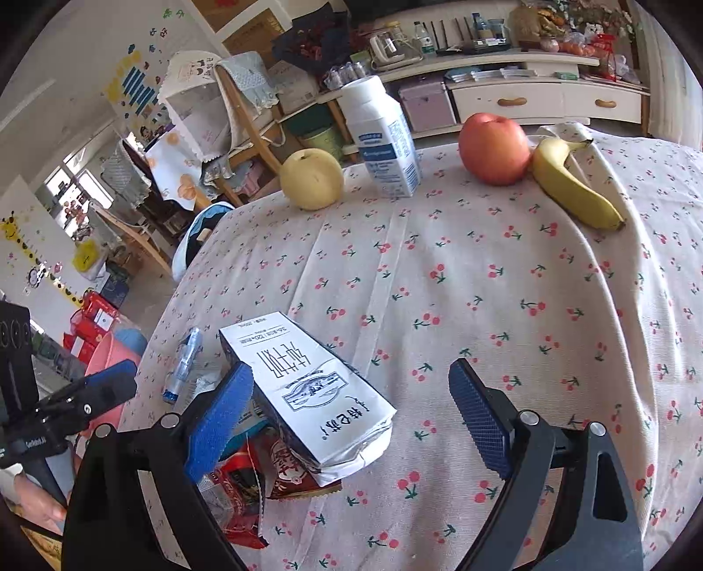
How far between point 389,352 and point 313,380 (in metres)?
0.059

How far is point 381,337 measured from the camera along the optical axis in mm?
194

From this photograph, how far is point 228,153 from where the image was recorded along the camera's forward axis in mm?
1208

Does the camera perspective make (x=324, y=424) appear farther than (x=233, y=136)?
No

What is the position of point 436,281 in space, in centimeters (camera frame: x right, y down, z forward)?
(6.4, -0.7, 20.1)

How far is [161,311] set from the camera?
5.025ft

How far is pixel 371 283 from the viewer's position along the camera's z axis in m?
0.229

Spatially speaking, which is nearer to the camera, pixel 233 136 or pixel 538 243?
pixel 538 243

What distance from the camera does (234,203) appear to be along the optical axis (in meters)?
1.515

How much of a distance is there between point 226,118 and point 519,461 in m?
1.590

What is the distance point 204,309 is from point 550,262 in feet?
1.269

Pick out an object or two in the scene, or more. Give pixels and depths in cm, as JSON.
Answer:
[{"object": "red snack wrapper", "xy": [246, 488], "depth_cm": 12.7}, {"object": "flattened milk carton", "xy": [308, 391], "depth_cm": 14.2}]

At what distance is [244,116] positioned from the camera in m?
1.042

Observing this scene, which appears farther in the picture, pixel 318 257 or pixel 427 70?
pixel 427 70

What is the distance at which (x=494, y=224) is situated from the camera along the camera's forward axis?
0.206 meters

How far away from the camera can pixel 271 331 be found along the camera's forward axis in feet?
0.622

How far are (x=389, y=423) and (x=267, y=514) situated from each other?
0.397ft

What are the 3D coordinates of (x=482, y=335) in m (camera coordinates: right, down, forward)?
(0.084, 0.029, 0.161)
